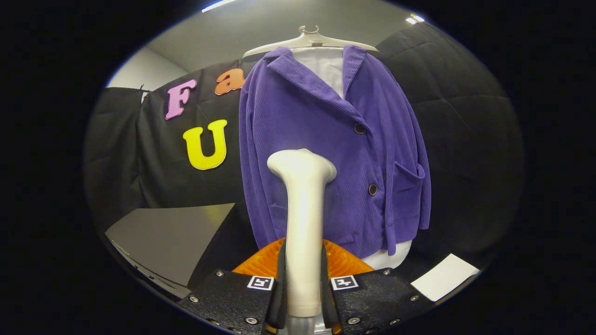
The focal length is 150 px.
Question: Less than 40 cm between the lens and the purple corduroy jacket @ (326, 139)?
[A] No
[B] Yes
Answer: B

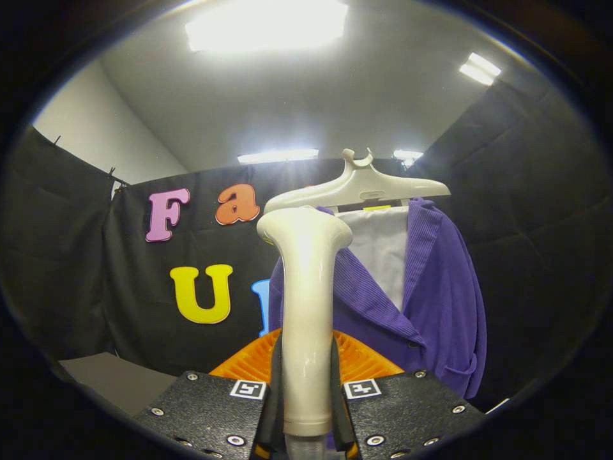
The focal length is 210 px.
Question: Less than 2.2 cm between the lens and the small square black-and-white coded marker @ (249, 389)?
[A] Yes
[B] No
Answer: B

